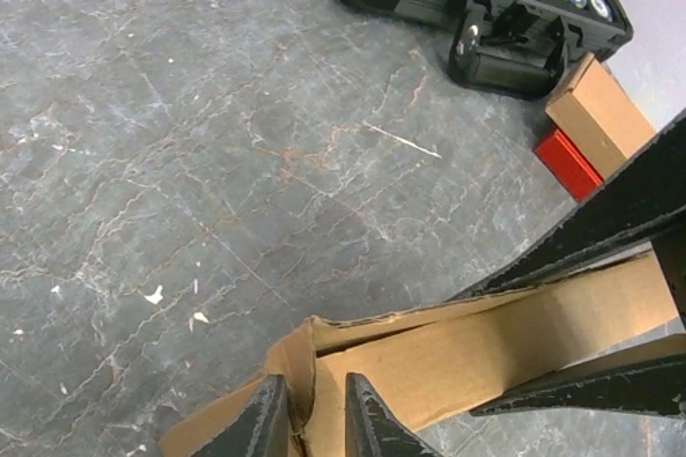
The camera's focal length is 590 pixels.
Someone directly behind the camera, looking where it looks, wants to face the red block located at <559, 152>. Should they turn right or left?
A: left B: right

B

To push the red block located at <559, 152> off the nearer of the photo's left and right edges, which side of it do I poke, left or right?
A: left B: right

A

